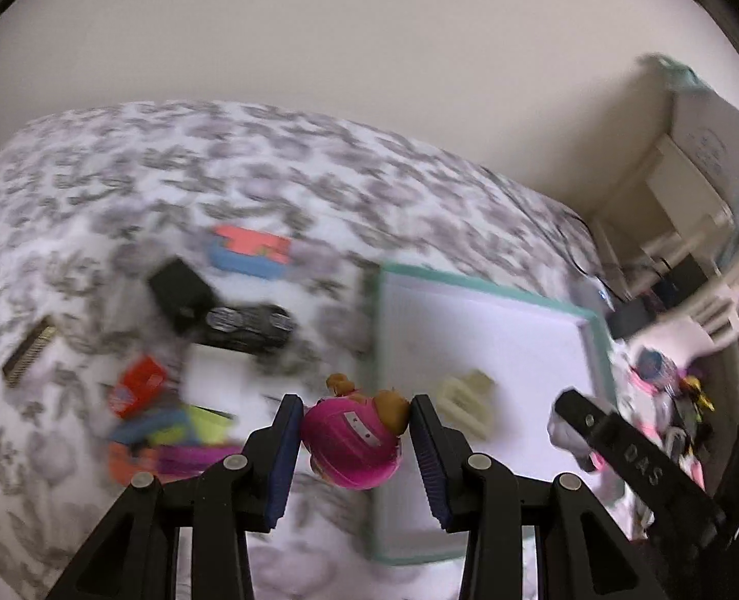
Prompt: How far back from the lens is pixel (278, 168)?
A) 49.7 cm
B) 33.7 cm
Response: B

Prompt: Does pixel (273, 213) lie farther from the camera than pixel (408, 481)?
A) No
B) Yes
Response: B

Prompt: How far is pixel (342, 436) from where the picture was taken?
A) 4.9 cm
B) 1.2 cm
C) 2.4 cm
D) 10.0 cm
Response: D

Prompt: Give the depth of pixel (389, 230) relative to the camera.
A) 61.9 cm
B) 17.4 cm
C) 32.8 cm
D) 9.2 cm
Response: C

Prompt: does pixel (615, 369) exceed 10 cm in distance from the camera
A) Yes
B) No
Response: A

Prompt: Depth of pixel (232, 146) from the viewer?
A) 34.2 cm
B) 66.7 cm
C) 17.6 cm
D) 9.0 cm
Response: A

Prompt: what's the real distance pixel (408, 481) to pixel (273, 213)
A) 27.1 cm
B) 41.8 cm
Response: A

